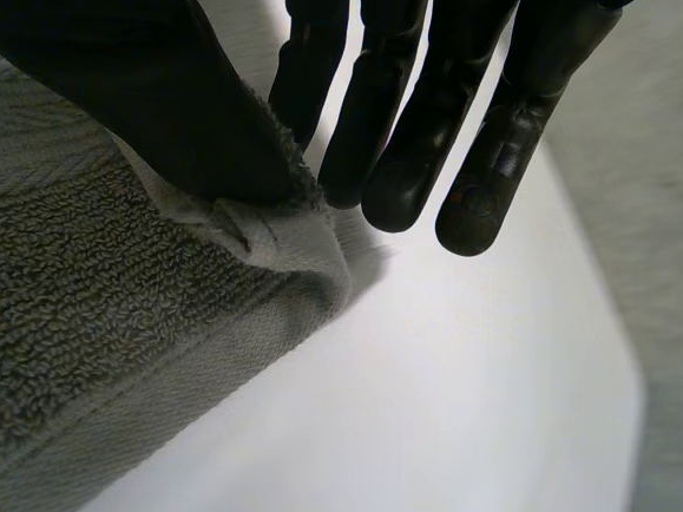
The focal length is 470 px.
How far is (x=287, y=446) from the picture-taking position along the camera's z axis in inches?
6.94

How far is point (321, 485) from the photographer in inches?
7.20

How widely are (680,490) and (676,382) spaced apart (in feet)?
0.512

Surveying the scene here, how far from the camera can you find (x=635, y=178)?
0.553 m

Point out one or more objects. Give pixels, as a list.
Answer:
- towel (71, 316)

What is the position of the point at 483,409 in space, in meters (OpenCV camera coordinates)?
(0.087, 0.094, 0.290)

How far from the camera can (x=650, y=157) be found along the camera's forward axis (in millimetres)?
537

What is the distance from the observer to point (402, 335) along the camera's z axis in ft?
0.820

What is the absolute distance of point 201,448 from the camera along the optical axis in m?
0.151

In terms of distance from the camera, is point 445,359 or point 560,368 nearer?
point 445,359

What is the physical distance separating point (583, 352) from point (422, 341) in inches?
11.13

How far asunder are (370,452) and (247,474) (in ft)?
0.217

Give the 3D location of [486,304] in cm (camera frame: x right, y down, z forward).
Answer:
(10.2, 3.4, 33.4)

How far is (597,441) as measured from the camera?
16.98 inches

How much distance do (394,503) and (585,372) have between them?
32.3 centimetres

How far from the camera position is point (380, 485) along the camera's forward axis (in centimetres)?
20.7
